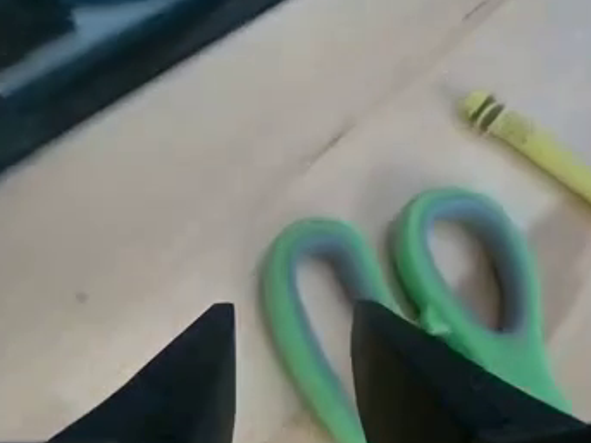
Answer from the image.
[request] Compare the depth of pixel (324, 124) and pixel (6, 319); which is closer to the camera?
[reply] pixel (6, 319)
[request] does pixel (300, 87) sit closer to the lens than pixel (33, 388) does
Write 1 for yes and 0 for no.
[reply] 0
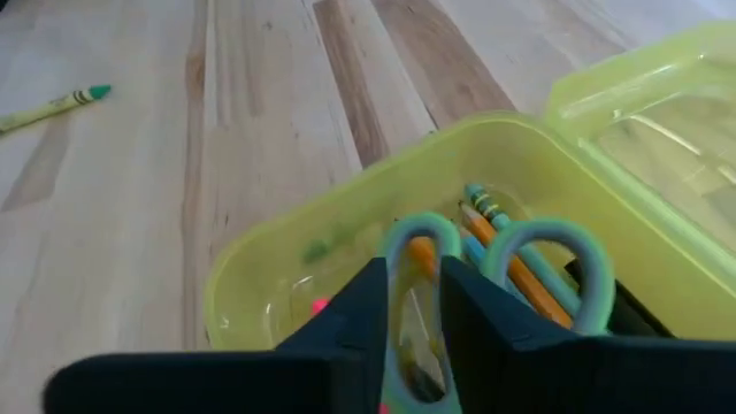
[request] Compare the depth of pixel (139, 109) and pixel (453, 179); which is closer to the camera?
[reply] pixel (453, 179)
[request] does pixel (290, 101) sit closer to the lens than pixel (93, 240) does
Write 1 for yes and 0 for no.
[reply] 0
